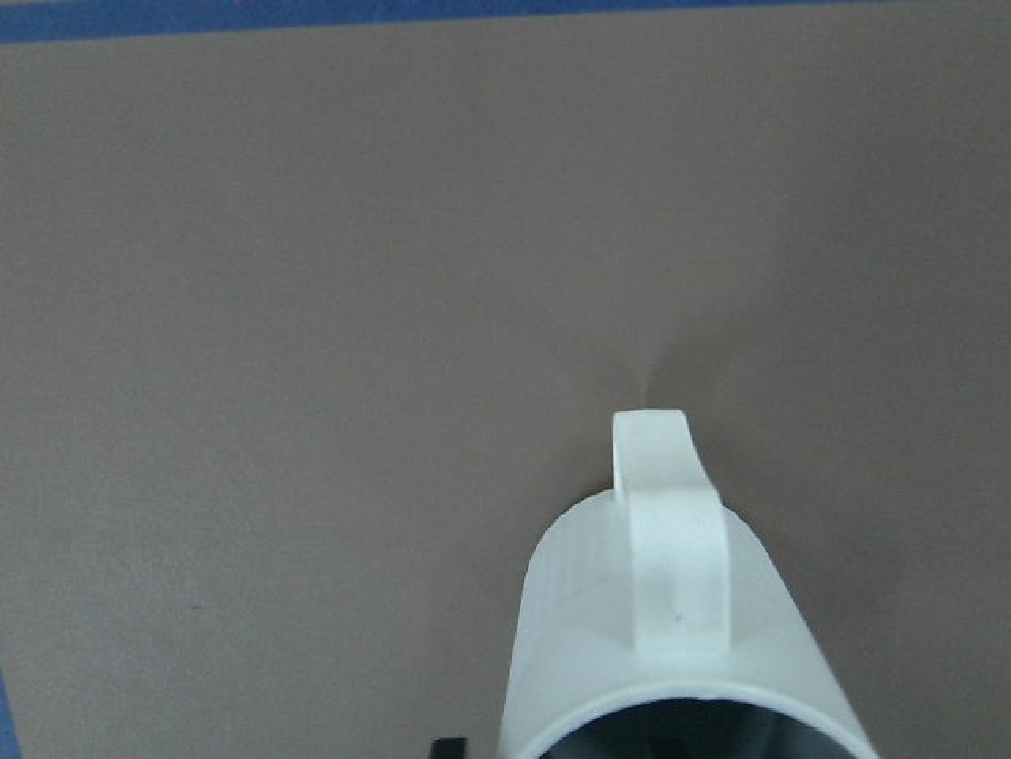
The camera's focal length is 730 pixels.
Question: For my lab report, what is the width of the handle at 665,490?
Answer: About 1.8 cm, judging by the image.

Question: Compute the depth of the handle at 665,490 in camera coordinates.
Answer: Depth: 14.7 cm.

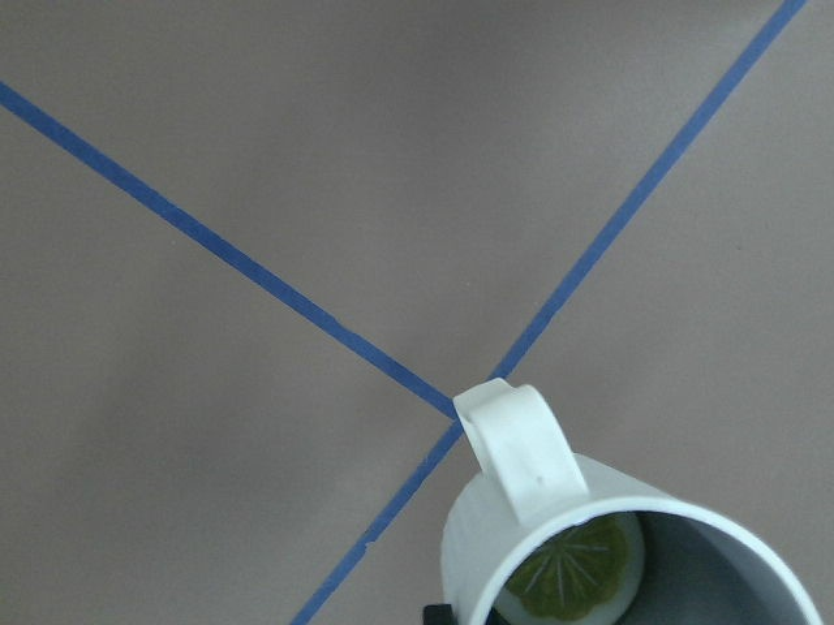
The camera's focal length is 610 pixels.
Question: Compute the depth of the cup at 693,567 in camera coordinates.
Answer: Depth: 18.1 cm.

